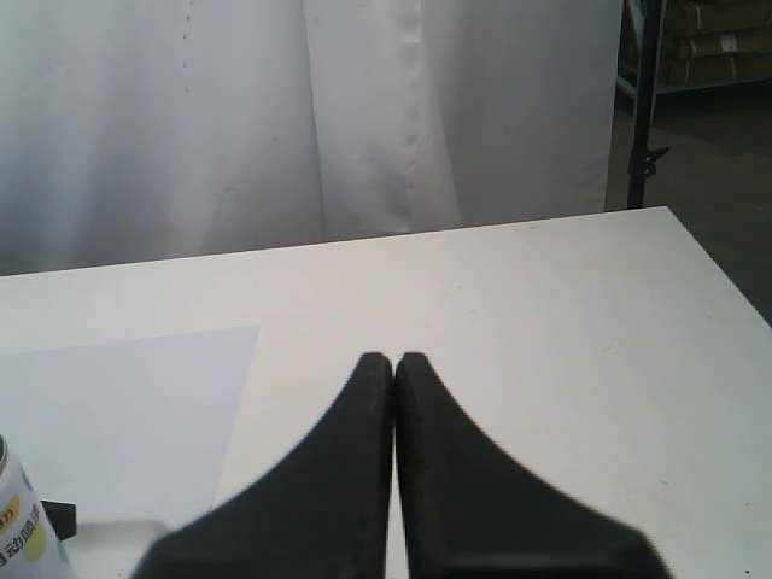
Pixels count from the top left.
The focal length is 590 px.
Are the gripper fingertips closer than 27 centimetres to the paper seen at 118,428?
(A) No
(B) Yes
=> A
In the end effector's frame, what displacement reaches the can seen at 33,539?
(A) left 16 centimetres, down 14 centimetres and forward 12 centimetres
(B) right 16 centimetres, down 14 centimetres and forward 12 centimetres
(C) right 16 centimetres, up 14 centimetres and forward 12 centimetres
(D) left 16 centimetres, up 14 centimetres and forward 12 centimetres
=> A
